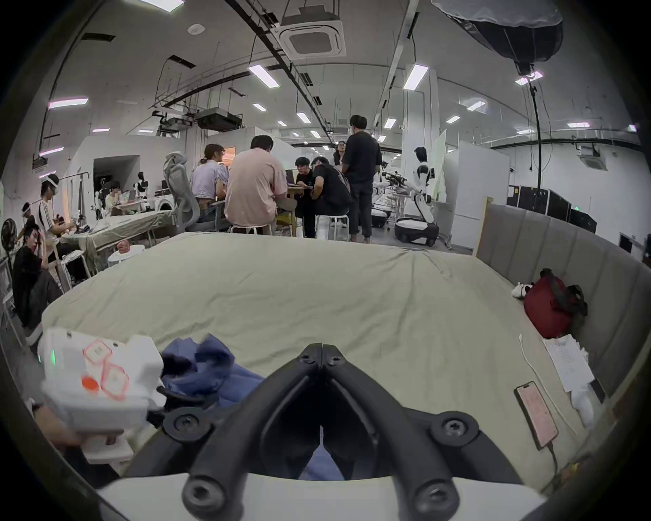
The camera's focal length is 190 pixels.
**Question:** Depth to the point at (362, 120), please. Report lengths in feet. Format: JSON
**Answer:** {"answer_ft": 6.4}

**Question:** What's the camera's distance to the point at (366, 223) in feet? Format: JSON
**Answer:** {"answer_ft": 8.0}

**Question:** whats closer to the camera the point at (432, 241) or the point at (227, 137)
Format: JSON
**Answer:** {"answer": "point at (432, 241)"}

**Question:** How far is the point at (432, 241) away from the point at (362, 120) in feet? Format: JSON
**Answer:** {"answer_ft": 6.6}

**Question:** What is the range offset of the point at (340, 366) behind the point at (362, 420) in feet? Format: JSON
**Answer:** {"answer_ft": 0.1}

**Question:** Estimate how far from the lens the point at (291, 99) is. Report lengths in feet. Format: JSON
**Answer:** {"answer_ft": 17.1}

